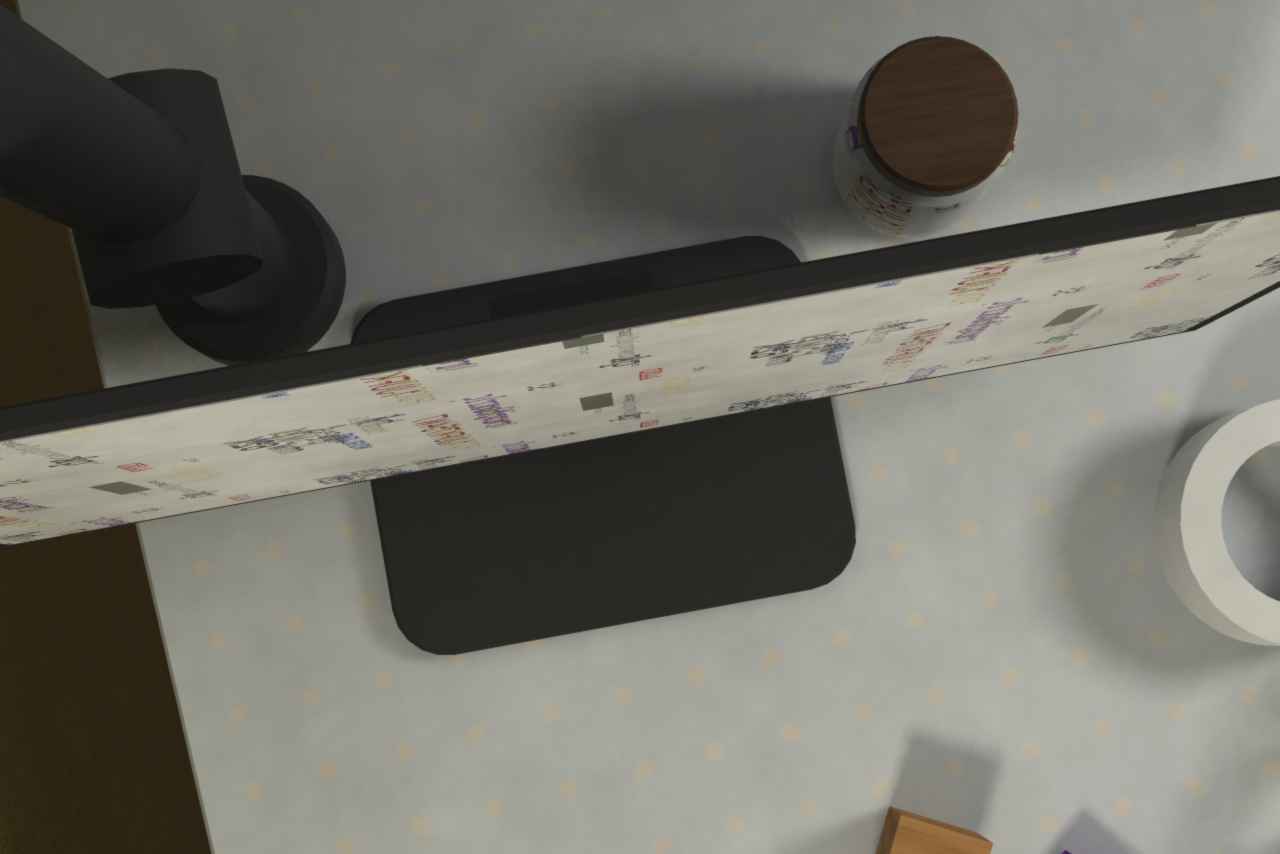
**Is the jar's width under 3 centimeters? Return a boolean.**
False

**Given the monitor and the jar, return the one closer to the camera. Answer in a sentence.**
The monitor is in front.

